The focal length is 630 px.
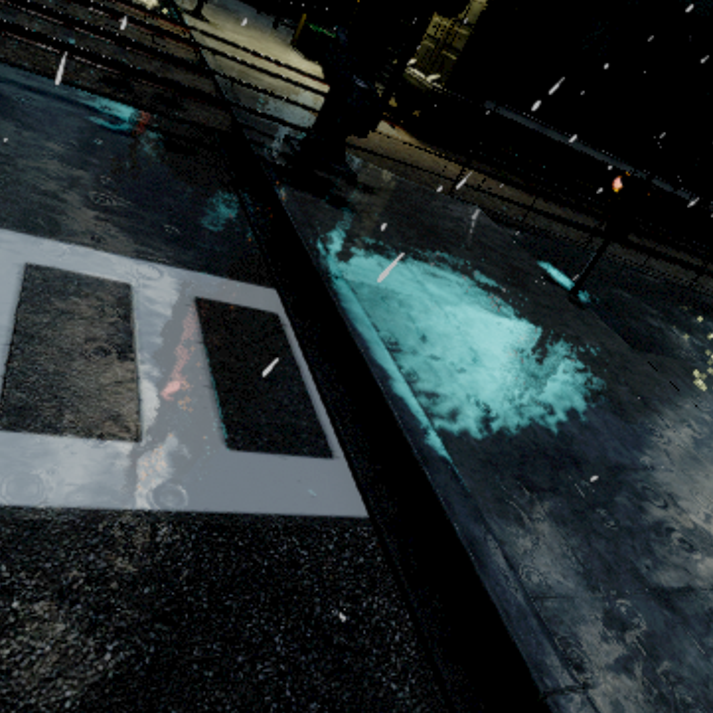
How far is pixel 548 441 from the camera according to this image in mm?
5958

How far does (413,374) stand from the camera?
19.2ft

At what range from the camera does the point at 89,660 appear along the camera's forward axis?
304 cm

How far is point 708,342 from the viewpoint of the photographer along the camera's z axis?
13.4 meters

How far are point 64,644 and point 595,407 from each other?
5.64m

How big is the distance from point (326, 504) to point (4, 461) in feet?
6.44

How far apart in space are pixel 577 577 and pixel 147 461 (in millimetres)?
2956

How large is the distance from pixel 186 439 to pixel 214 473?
31 cm

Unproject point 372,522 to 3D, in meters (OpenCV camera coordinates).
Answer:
(0.11, 1.07, 4.49)

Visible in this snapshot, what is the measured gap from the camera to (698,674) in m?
4.36

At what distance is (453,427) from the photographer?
541cm

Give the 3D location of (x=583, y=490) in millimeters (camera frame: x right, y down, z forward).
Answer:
(1901, 1069, 5537)

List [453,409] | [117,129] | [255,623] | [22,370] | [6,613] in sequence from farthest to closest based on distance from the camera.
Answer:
1. [117,129]
2. [453,409]
3. [22,370]
4. [255,623]
5. [6,613]

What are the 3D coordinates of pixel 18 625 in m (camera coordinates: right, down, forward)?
(-1.48, 1.14, 3.01)

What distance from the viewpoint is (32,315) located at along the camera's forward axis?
181 inches

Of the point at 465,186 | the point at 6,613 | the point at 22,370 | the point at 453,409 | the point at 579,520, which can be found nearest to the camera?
the point at 6,613

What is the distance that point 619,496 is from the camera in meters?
5.73

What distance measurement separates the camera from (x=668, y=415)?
785cm

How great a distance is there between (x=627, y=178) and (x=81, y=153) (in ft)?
25.9

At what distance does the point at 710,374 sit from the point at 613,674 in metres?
7.50

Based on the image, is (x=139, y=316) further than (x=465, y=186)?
No

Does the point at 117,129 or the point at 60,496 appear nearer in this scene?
the point at 60,496

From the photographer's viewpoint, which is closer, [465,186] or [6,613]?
[6,613]
